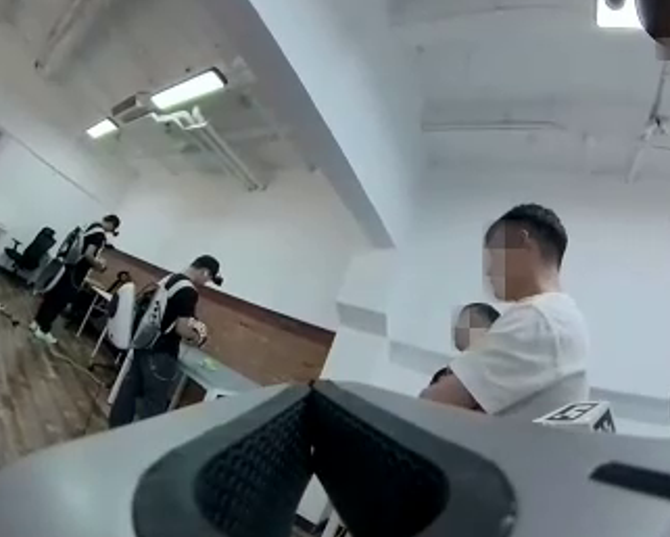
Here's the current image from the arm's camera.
Could you estimate how far the surface at (547, 78) is from the camera (m)? Just the number.
=> 1.75
how far away is the surface at (161, 28) from the surface at (40, 381)
Measure in m. Just the number.
=> 3.55
Along the viewing direction, how far away is the surface at (40, 381) (m)? Just the number.
=> 1.93
between the surface at (63, 111) and the surface at (337, 329) which is further from camera
=> surface at (63, 111)
Estimate the distance from the camera to the surface at (161, 28). Measure in m. Just the number.
=> 2.41
Find the depth of the surface at (165, 69). Measure in m. Just the number.
=> 2.96
What's the range from the camera to the surface at (155, 335) (m)? Just the number.
=> 1.85
